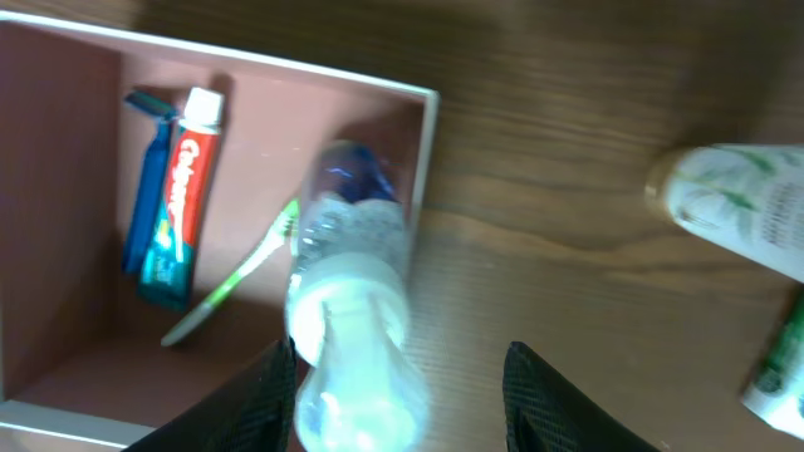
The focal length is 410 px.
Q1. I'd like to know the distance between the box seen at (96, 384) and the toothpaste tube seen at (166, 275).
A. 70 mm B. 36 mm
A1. A

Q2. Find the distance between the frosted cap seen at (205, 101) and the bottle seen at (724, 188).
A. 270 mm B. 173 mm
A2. A

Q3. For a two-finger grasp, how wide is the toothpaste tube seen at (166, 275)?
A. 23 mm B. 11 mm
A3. A

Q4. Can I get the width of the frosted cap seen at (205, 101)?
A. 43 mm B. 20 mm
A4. B

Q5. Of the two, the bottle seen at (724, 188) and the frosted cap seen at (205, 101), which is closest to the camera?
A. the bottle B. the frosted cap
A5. A

